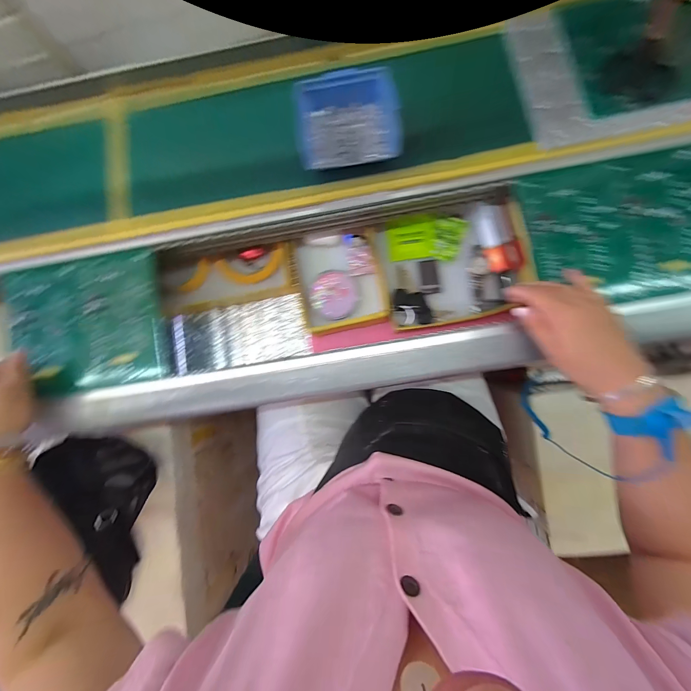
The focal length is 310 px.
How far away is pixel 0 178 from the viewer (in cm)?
43.4

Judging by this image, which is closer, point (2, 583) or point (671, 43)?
point (2, 583)

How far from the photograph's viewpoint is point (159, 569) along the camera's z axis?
567 millimetres

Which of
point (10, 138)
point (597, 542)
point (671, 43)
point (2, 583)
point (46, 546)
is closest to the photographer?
point (2, 583)

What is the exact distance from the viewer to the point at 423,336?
358 mm

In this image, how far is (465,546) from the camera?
0.822ft

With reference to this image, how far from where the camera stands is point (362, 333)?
1.527ft

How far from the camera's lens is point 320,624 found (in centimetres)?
20.6

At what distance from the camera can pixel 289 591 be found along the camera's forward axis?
0.231 m

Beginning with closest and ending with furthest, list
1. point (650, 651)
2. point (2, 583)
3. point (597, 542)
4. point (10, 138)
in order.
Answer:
1. point (650, 651)
2. point (2, 583)
3. point (10, 138)
4. point (597, 542)

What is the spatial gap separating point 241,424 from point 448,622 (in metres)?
0.760

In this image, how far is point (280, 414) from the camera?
52.7 centimetres

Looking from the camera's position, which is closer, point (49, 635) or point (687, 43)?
point (49, 635)

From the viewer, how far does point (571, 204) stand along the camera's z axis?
36.0 cm

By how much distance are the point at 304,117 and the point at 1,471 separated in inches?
19.52

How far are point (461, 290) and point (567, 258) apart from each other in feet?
0.408

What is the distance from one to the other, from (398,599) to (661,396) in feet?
0.881

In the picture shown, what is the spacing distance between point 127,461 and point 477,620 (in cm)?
61.9

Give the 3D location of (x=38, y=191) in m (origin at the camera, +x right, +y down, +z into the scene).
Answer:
(-0.456, -0.228, 0.454)

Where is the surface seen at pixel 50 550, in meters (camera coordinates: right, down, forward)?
(-0.299, 0.207, 0.310)

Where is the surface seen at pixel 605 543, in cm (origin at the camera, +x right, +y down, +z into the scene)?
(41.3, 31.5, 48.6)

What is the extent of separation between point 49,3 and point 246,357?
0.482m

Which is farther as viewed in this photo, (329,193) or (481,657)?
(329,193)
